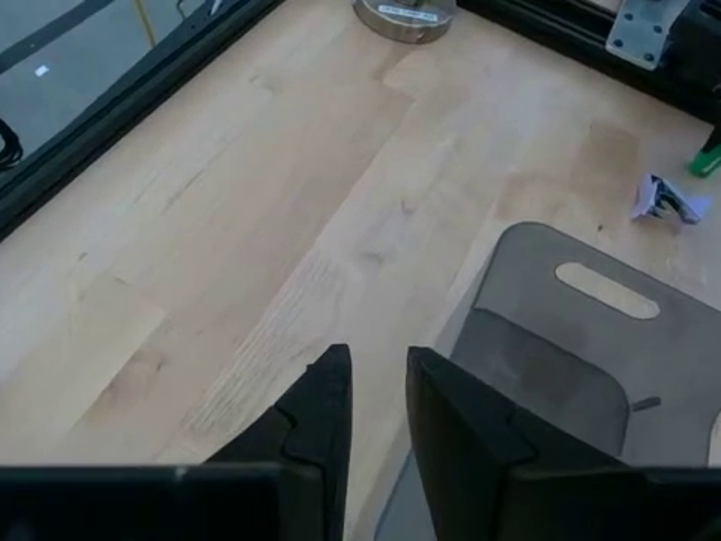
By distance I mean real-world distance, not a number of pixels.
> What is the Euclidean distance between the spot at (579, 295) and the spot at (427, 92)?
9.0 inches
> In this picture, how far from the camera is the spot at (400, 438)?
10.8 inches
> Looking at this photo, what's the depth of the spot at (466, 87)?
17.2 inches
